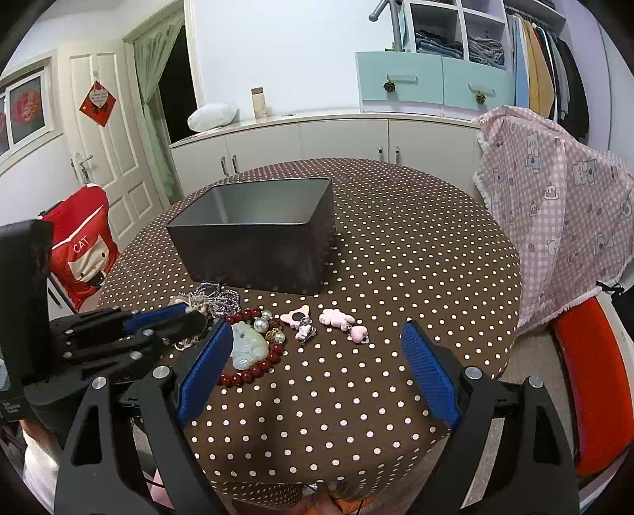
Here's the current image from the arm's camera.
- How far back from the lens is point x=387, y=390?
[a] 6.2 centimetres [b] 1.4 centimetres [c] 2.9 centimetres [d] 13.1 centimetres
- d
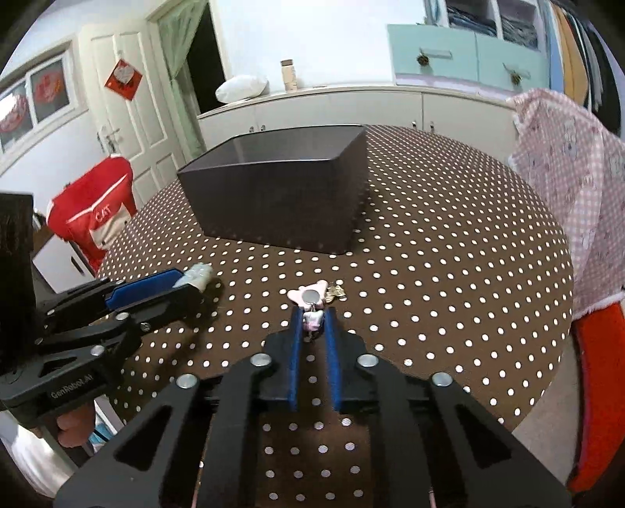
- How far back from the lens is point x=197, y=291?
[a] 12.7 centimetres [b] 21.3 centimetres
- a
